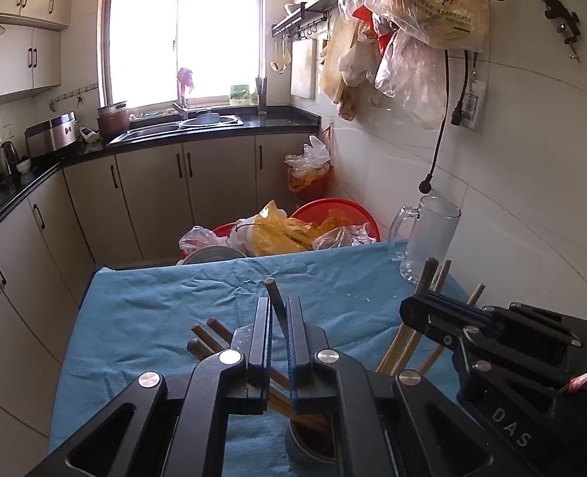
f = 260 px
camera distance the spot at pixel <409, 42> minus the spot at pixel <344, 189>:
-27.3 in
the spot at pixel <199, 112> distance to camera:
58.5 in
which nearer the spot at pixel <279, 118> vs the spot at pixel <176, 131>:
The spot at pixel <176, 131>
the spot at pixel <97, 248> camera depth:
51.1 in
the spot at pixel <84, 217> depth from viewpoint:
45.6 in
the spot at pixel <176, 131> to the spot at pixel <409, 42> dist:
45.5 in
